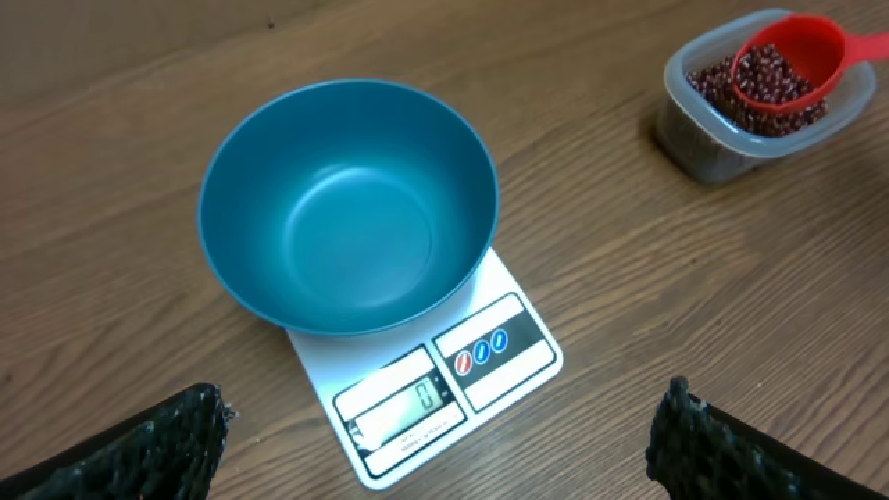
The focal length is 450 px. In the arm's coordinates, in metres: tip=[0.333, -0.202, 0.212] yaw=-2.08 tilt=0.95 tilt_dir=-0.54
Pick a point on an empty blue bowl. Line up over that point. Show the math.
Empty blue bowl: pixel (347, 209)
Where the gripper would land: (427, 462)
Offset right in the picture ≈ -0.061 m
Offset up in the picture ≈ 0.160 m
Picture right, in the arm's axes = (cos(yaw), sin(yaw)) = (cos(-2.08), sin(-2.08)) = (-0.487, -0.873)
Picture up, in the arm's axes = (-sin(yaw), cos(yaw)) = (0.873, -0.487)
Move = offset right × picture right + offset up × picture up = -0.061 × (-0.487, -0.873) + 0.160 × (0.873, -0.487) = (0.169, -0.025) m
Goal = tip + move = (0.333, -0.202) + (0.169, -0.025) = (0.502, -0.227) m
Length of the move = √(0.169² + (-0.025)²) = 0.171 m
Lined up before the move (within 0.02 m)? 0.171 ≥ 0.02, so no
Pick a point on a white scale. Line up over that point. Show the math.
White scale: pixel (459, 382)
Where the gripper would land: (427, 462)
Offset right in the picture ≈ 0.019 m
Offset up in the picture ≈ 0.047 m
Picture right, in the arm's axes = (cos(yaw), sin(yaw)) = (cos(-2.08), sin(-2.08)) = (-0.487, -0.873)
Picture up, in the arm's axes = (-sin(yaw), cos(yaw)) = (0.873, -0.487)
Move = offset right × picture right + offset up × picture up = 0.019 × (-0.487, -0.873) + 0.047 × (0.873, -0.487) = (0.032, -0.039) m
Goal = tip + move = (0.333, -0.202) + (0.032, -0.039) = (0.365, -0.241) m
Length of the move = √(0.032² + (-0.039)²) = 0.050 m
Lined up before the move (within 0.02 m)? 0.050 ≥ 0.02, so no
